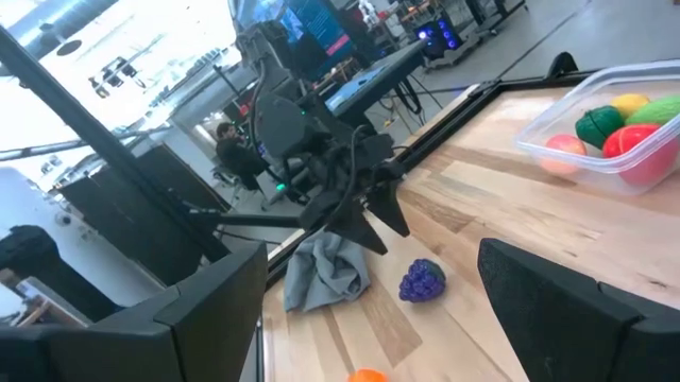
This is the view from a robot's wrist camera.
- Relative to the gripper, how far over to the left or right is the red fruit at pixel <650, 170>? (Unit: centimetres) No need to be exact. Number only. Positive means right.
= +30
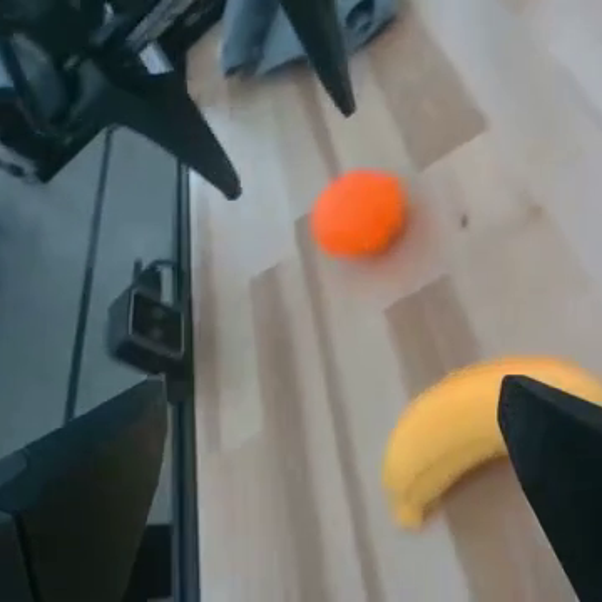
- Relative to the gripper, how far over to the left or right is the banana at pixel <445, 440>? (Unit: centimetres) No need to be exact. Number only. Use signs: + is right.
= +5
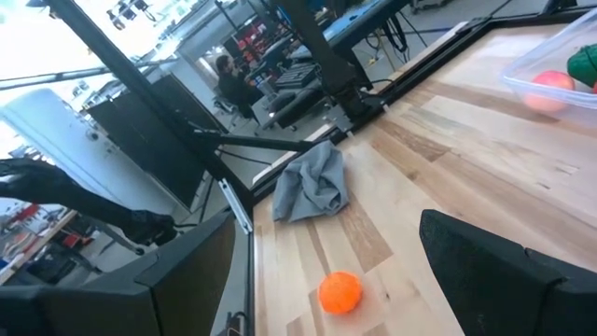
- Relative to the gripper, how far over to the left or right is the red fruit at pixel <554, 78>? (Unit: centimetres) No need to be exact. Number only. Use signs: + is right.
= +32
